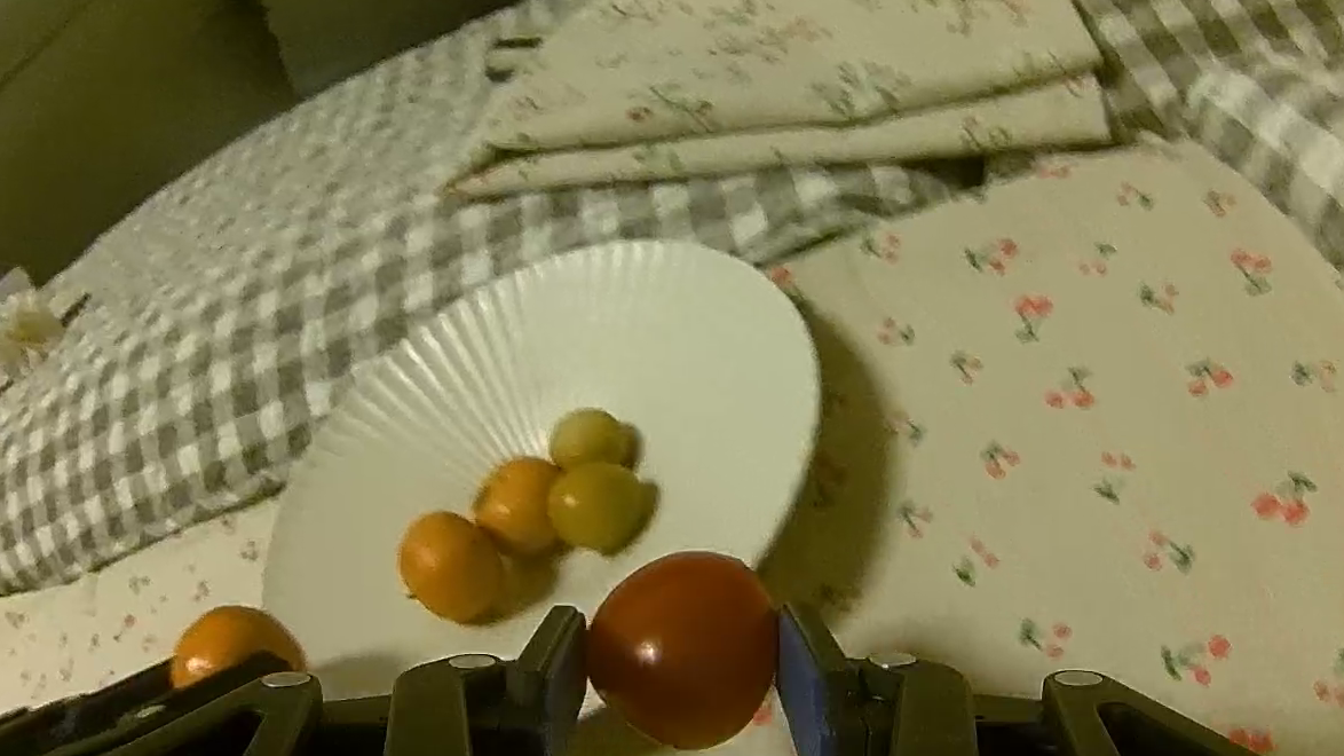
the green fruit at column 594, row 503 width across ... 3.2 centimeters
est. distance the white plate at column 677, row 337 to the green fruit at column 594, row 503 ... 7.3 centimeters
